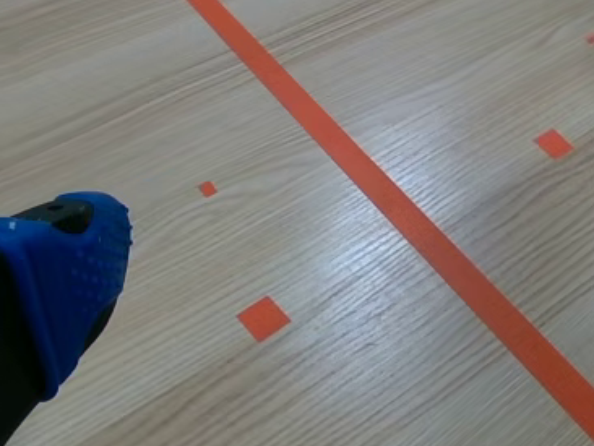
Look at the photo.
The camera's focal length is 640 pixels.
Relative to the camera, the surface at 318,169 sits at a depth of 39.1 cm.
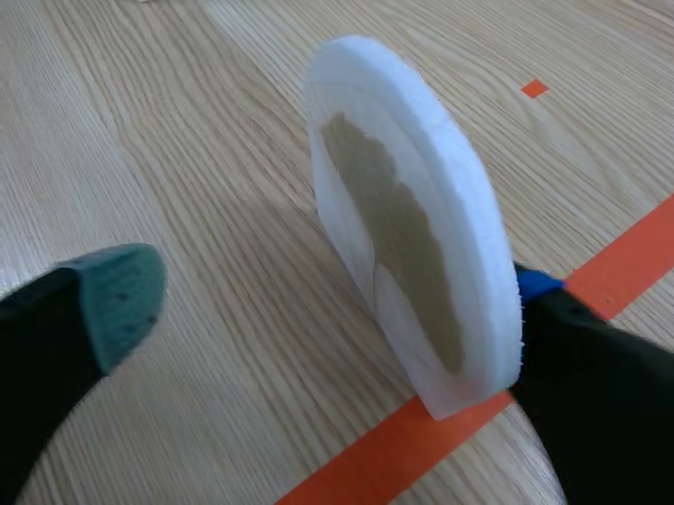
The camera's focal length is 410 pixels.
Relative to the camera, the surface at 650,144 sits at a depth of 18.9 cm.
